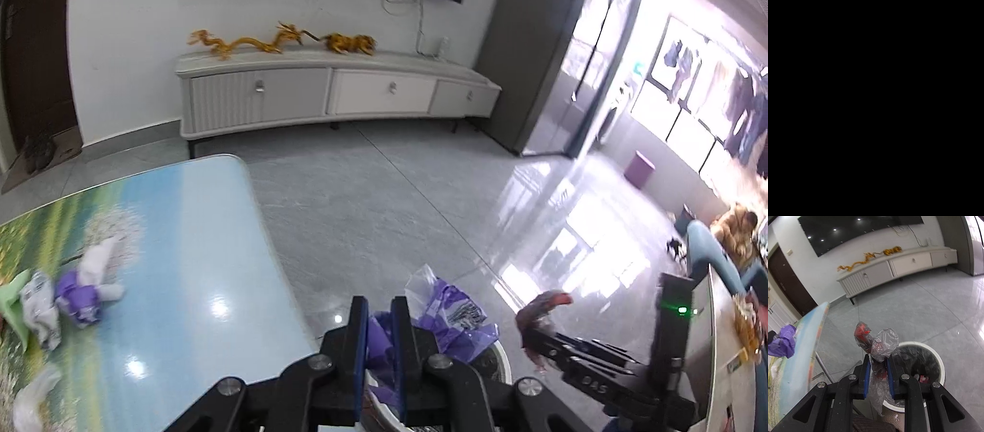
The white round bin @ (x=941, y=362) sits 26 centimeters from the camera.
The surface at (x=900, y=278) sits 136 centimeters from the camera.
The surface at (x=837, y=389) sits 6 centimeters from the camera.
